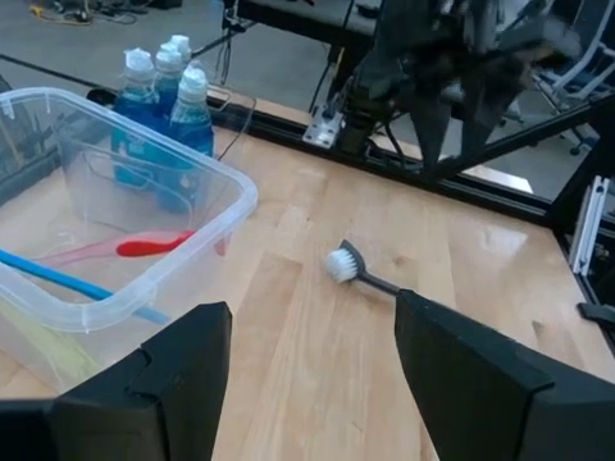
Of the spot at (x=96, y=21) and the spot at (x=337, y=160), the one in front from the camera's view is the spot at (x=337, y=160).
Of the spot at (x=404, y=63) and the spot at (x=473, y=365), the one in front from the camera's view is the spot at (x=473, y=365).
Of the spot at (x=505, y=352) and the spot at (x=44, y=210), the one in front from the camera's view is the spot at (x=505, y=352).
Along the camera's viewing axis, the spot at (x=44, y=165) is 41 centimeters out.
